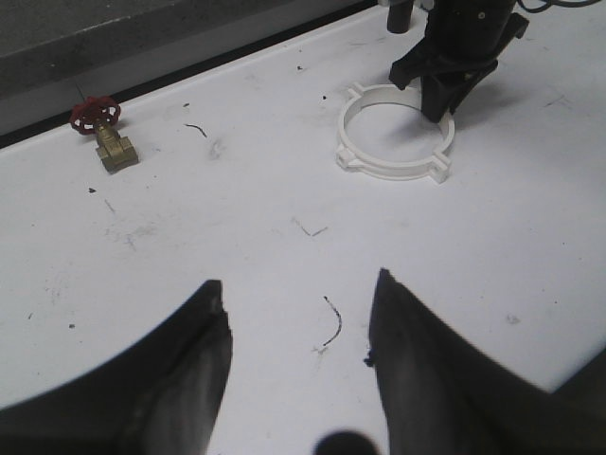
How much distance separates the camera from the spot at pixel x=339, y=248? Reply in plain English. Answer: I'd estimate 16.2 inches.
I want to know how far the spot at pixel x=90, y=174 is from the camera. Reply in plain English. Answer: That's 18.6 inches.
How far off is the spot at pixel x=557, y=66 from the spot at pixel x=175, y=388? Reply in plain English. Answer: Looks like 24.4 inches.
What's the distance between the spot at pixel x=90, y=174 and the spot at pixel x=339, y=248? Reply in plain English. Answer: Roughly 10.4 inches.
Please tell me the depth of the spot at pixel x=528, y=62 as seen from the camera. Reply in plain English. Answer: Its depth is about 22.6 inches.
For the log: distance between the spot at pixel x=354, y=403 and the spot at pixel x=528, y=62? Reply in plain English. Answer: roughly 18.3 inches
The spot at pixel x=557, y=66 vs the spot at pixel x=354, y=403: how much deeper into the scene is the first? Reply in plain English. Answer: It's 9.2 inches farther away.
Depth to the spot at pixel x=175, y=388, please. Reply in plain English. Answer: 3.1 inches, roughly.
